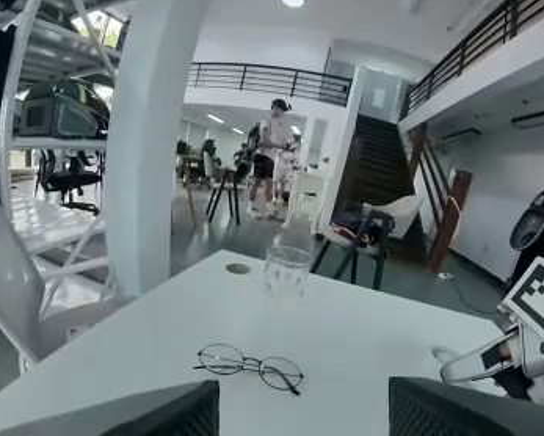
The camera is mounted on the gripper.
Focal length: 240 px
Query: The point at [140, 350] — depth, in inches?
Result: Somewhere near 10.1 inches.
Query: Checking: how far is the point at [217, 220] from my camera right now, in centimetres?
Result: The point at [217, 220] sits about 295.0 centimetres away.
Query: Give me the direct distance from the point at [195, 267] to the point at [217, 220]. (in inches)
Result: Straight line: 97.7 inches.
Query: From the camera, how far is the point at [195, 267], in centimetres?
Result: Maybe 52.2 centimetres.
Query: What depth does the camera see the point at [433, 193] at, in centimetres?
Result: That's 330.4 centimetres.
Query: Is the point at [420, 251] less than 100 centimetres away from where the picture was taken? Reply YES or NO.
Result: NO
